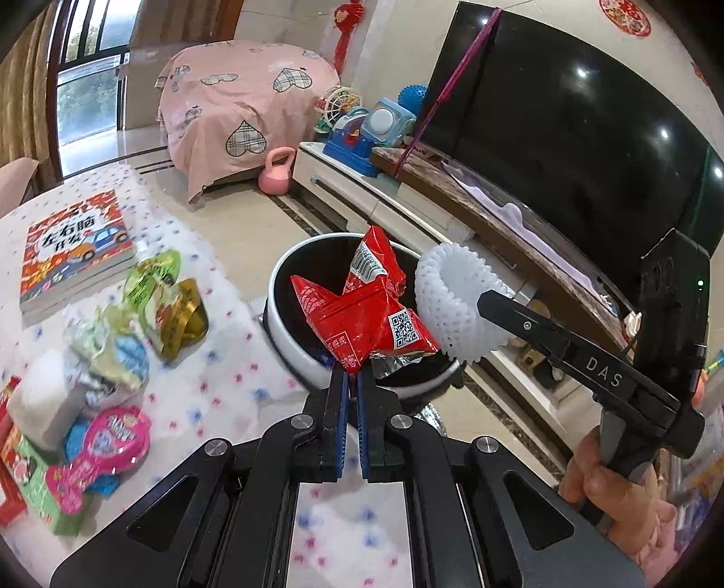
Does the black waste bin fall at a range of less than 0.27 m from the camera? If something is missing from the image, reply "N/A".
yes
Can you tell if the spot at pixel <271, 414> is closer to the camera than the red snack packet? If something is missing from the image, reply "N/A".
no
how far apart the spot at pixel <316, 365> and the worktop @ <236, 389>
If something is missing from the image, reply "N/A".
around 0.066 m
